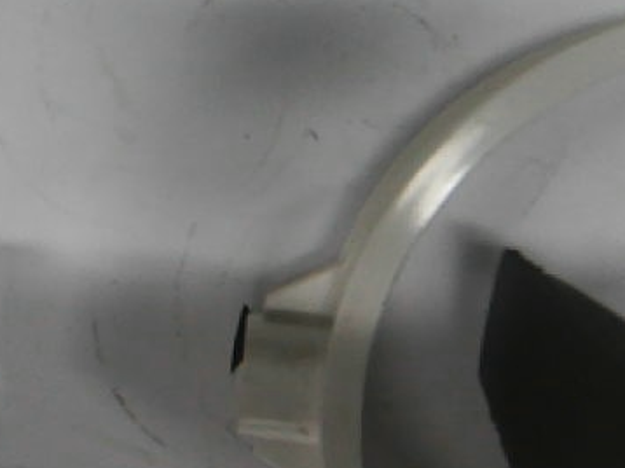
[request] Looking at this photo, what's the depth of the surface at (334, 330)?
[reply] Looks like 0.129 m.
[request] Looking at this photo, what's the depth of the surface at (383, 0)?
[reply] Looks like 0.136 m.
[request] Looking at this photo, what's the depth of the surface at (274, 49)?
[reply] Looks like 0.136 m.
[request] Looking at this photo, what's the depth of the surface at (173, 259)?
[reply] Looks like 0.141 m.
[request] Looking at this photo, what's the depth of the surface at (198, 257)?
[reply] Looks like 0.141 m.
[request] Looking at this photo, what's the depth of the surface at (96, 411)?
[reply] Looks like 0.144 m.
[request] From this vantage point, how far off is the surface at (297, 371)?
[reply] Looks like 0.131 m.
